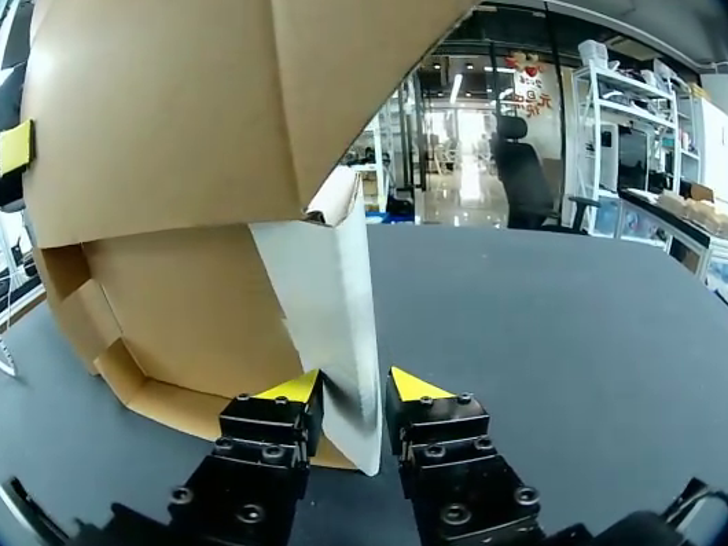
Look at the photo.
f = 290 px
| the point at (175, 308) depth (from camera) | 0.137 metres |
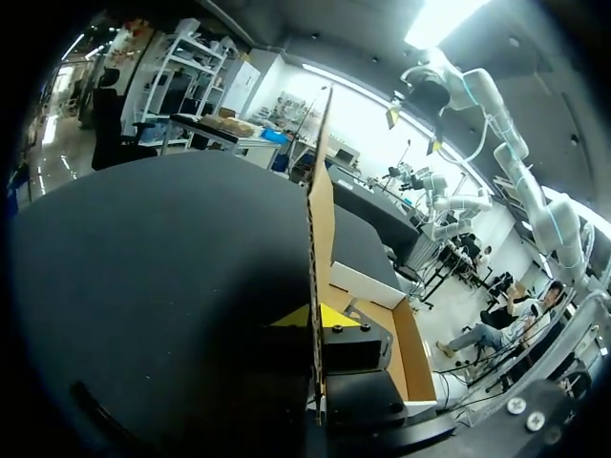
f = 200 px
| the point at (238, 208) depth (from camera) | 0.378 metres |
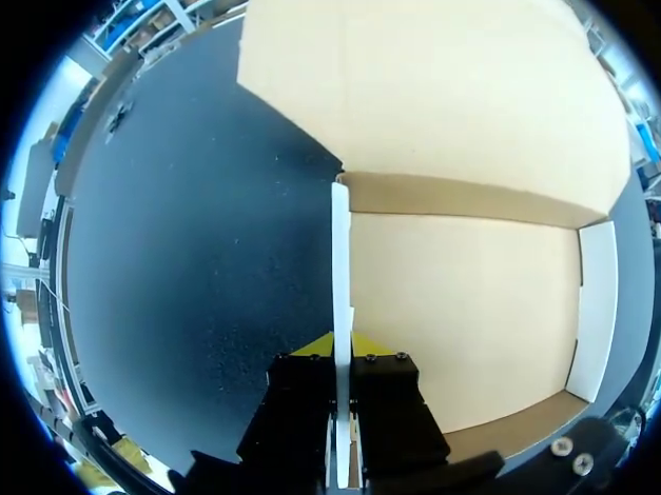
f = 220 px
| the point at (252, 401) depth (from camera) | 0.112 metres |
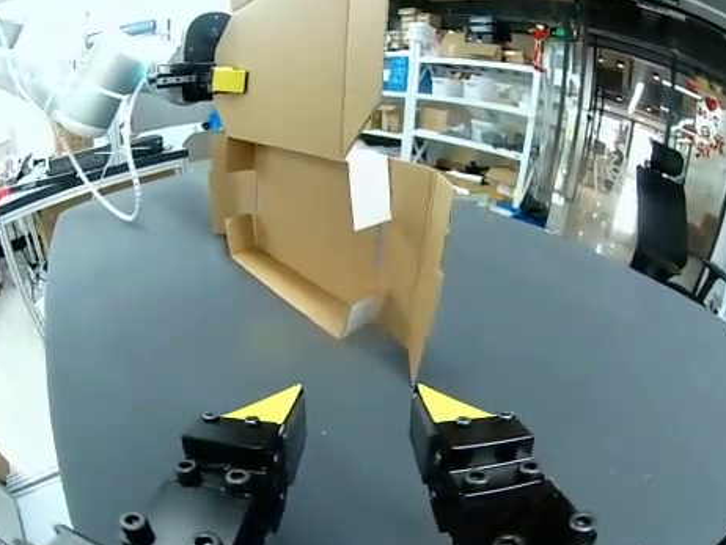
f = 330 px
| the point at (219, 102) depth (from camera) | 0.297 metres |
